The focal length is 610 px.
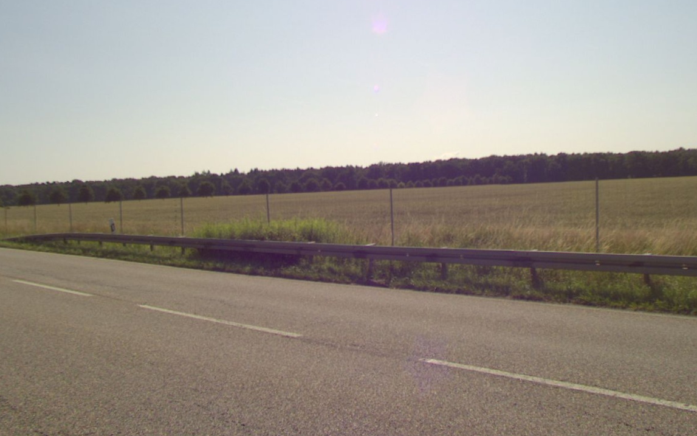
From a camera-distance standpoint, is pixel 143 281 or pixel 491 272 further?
pixel 143 281

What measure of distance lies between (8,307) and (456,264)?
805 cm

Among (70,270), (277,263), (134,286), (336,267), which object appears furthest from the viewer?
(70,270)

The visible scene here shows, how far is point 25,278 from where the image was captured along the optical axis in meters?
15.6

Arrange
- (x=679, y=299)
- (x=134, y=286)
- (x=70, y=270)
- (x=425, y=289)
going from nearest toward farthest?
(x=679, y=299) < (x=425, y=289) < (x=134, y=286) < (x=70, y=270)

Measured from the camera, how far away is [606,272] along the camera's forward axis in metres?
9.86

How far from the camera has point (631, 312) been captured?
8963 mm

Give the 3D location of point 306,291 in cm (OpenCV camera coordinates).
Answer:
(-83, 142, 1216)

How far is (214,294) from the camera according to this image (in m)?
11.8

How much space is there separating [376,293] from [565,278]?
3509 mm

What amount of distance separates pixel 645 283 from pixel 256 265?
954cm

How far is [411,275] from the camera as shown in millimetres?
13056

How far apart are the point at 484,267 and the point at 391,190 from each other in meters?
3.77

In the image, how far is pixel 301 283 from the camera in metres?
13.7

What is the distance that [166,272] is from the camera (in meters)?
17.0

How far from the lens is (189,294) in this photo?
478 inches

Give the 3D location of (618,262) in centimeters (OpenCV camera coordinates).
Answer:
(439, 70, 972)

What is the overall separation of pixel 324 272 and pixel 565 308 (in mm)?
6117

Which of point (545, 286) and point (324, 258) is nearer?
point (545, 286)

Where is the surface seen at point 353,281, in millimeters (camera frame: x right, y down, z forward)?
(129, 1318, 13054)

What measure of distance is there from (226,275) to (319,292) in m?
4.43

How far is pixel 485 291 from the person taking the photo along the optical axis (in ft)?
35.6

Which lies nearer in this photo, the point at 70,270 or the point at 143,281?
the point at 143,281
